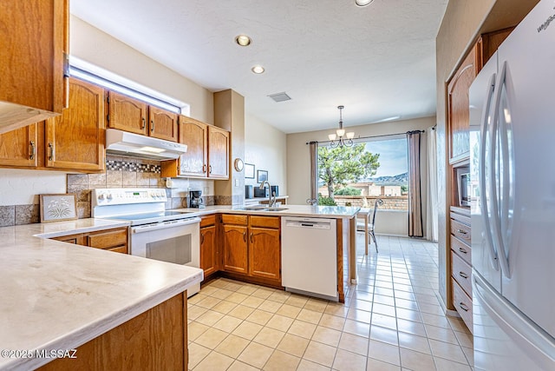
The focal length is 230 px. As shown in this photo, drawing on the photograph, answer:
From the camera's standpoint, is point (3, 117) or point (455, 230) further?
point (455, 230)

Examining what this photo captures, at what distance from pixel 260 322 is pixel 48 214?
6.44 feet

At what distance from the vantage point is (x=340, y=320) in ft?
6.57

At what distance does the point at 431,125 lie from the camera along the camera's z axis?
16.2 feet

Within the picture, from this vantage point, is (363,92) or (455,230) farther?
(363,92)

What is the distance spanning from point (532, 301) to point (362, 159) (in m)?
5.32

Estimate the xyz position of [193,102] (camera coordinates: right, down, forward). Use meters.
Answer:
(-1.20, -1.19, 3.32)

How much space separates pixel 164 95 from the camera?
289 cm

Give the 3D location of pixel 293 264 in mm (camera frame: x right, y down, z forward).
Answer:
(172, 844, 2473)

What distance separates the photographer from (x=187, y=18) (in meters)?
2.10

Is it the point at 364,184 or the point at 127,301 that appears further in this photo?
the point at 364,184

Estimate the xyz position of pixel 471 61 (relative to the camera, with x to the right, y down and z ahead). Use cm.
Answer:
(130, -83, 155)

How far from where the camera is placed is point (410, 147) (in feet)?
16.5

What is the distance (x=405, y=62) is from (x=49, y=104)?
343 centimetres

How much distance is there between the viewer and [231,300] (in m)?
2.38

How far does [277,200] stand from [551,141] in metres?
4.91

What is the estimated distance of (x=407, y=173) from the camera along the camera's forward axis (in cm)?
524

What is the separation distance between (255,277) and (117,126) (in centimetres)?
214

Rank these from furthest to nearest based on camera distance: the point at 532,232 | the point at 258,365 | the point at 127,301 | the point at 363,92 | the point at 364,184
the point at 364,184
the point at 363,92
the point at 258,365
the point at 532,232
the point at 127,301

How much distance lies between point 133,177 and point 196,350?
187 cm

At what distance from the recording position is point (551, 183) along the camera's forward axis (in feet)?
2.00

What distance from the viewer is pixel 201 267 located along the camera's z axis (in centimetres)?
266

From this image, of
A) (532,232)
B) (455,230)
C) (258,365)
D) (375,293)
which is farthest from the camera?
(375,293)
